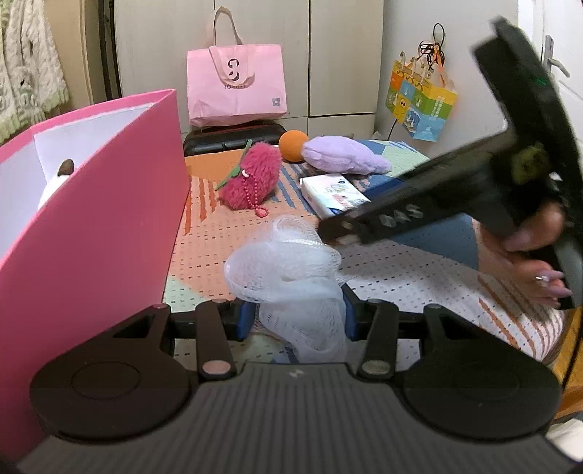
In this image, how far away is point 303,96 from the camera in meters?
0.977

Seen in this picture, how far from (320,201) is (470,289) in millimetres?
141

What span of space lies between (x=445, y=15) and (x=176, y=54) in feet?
2.998

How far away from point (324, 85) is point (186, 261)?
99.9 cm

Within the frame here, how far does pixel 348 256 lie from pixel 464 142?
2.467ft

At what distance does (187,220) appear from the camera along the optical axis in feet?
0.766

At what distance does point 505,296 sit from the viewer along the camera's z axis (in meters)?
0.162

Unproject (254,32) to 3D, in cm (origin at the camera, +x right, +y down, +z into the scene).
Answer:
(-13.8, -66.6, 76.5)

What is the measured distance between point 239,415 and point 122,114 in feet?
0.902

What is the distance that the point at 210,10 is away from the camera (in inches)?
26.02

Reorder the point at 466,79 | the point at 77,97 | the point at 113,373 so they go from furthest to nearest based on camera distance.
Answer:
the point at 77,97
the point at 466,79
the point at 113,373

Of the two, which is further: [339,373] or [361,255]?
[361,255]

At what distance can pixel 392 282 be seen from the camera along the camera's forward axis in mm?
182

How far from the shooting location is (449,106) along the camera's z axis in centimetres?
69.3

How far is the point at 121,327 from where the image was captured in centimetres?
7.2

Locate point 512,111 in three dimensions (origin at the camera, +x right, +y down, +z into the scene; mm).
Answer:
(93, -48, 80)

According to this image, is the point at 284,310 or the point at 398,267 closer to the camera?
the point at 284,310

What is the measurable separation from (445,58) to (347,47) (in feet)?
1.327

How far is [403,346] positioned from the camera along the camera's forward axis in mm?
139

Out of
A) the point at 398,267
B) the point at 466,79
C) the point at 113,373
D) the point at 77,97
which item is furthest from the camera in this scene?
the point at 77,97

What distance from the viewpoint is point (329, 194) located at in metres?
0.230

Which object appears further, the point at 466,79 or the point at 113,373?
the point at 466,79

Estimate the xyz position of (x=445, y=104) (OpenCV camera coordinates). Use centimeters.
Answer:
(46.6, -37.2, 68.9)
